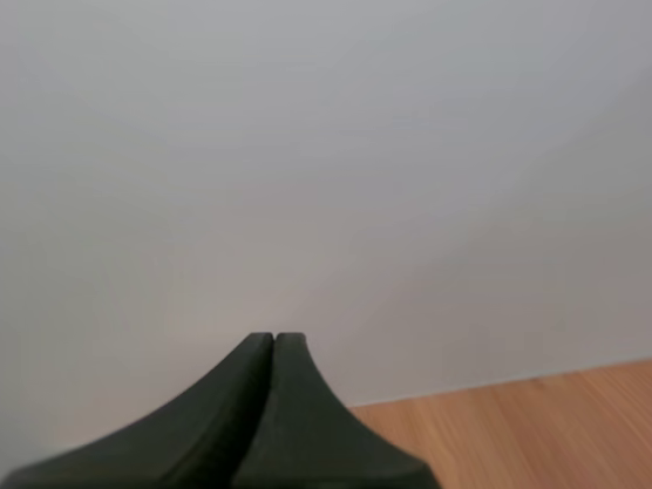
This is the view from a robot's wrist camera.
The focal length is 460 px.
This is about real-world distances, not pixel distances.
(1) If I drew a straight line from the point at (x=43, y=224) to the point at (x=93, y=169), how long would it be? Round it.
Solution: It's about 0.07 m.
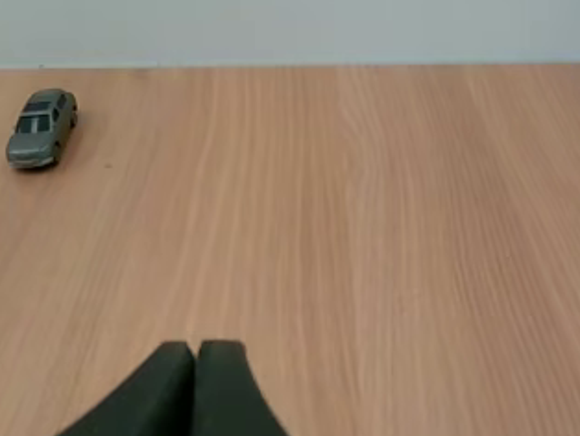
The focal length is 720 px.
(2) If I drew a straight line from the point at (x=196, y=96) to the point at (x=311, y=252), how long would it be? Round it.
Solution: It's about 0.16 m.
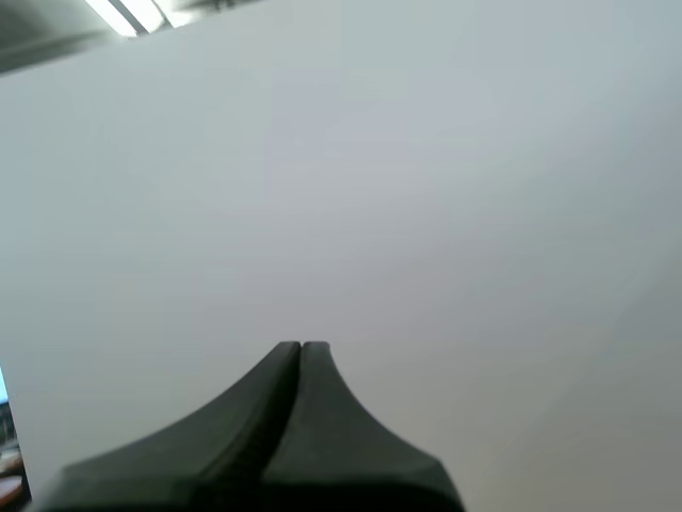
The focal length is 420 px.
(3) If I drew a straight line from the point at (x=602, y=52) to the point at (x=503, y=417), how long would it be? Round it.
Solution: It's about 0.46 m.
